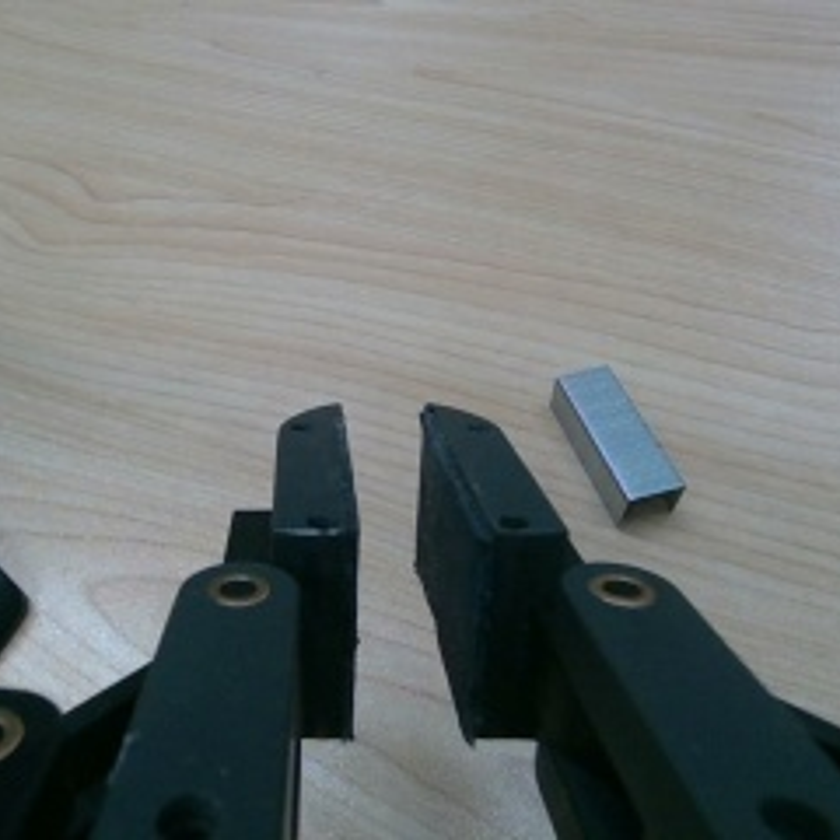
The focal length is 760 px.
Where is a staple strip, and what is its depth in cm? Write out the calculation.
Position in the image: (617, 439)
Edge pixels: (582, 462), (645, 424)
Apparent size = √((645 - 582)² + (462 - 424)²) = 74 px
Physical size ≈ 1.5 cm
Distance from the camera = focal length · physical size / apparent size = 760 · 1.5 / 74 = 15.4 cm
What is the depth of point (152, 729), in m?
0.053
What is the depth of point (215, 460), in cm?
17.7
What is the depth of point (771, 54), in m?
0.269
